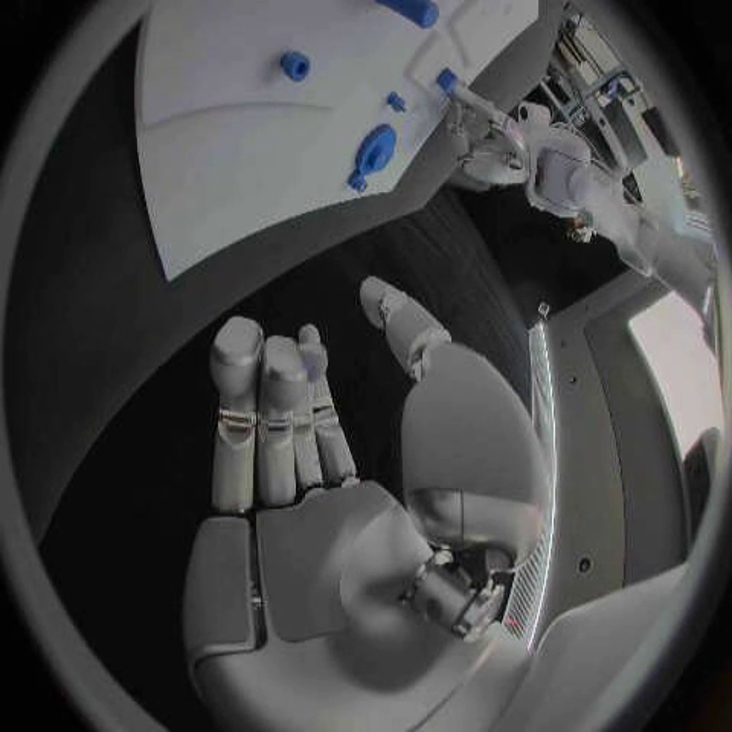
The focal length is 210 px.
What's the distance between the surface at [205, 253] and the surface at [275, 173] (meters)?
0.084 meters
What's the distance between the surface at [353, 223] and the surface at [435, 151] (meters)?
0.241 meters
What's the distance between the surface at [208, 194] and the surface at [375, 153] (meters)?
0.183 meters
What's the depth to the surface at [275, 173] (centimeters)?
13.9 centimeters
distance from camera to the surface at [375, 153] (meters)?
0.191 meters
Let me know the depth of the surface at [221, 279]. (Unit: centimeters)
20.3 centimeters
